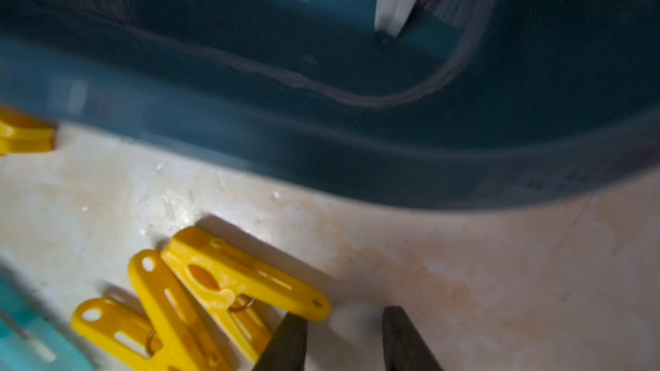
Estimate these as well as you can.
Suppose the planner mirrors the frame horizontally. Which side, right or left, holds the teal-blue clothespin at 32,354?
right
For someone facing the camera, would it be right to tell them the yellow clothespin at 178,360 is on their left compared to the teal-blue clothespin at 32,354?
yes
